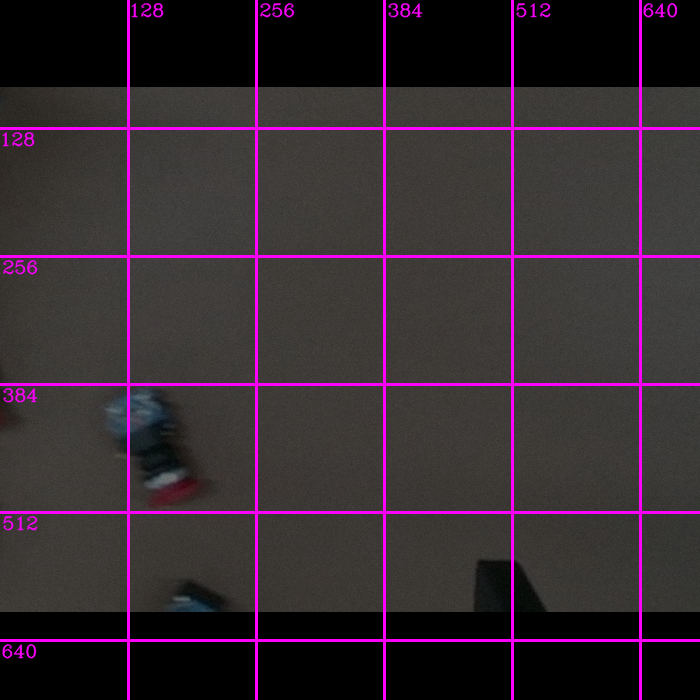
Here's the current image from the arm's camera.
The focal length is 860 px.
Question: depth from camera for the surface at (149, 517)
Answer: 23.5 in

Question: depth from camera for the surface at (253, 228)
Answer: 22.9 in

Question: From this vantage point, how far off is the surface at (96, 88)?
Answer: 22.6 in

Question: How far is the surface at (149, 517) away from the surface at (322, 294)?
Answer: 7.7 in

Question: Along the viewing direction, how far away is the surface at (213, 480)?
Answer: 23.5 in

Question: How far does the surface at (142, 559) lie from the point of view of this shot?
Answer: 23.6 in

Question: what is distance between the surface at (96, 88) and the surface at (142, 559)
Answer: 13.0 in

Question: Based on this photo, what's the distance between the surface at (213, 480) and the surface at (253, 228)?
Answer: 6.9 in

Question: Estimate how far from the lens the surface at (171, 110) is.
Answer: 22.7 in

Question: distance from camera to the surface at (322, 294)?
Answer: 23.1 in

